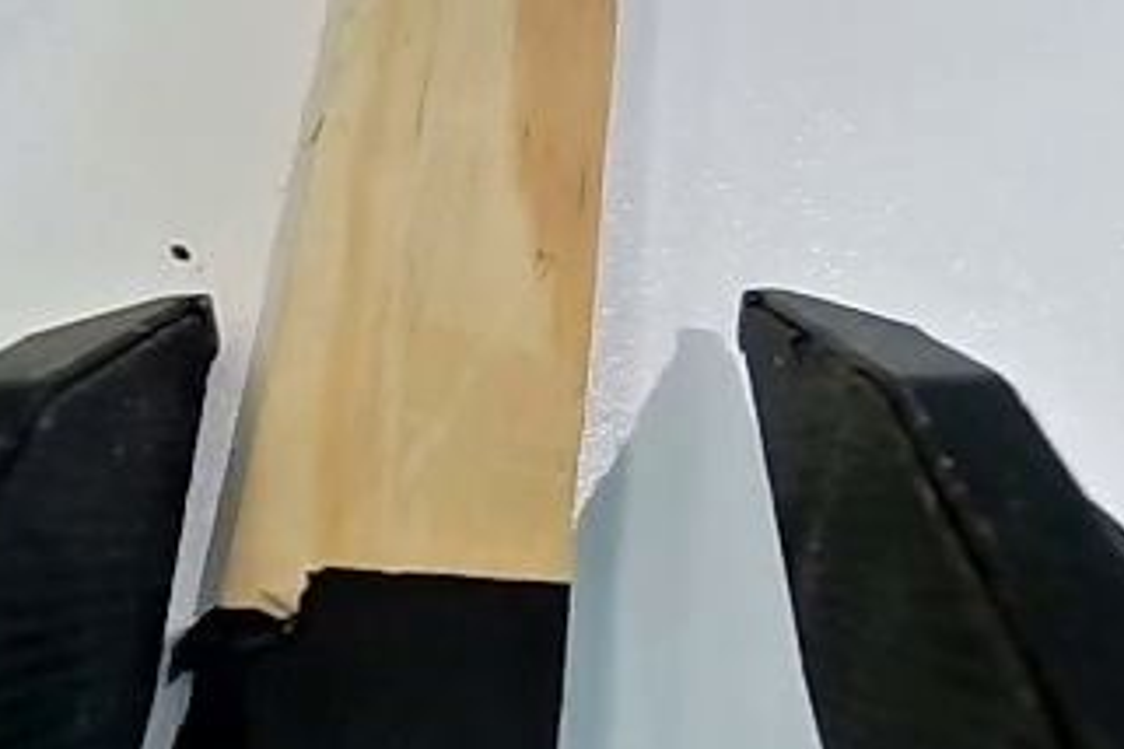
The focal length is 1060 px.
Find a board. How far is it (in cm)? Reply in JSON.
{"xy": [414, 432], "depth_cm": 8.8}
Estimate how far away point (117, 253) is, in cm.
11.3
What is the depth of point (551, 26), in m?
0.109
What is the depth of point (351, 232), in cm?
9.6
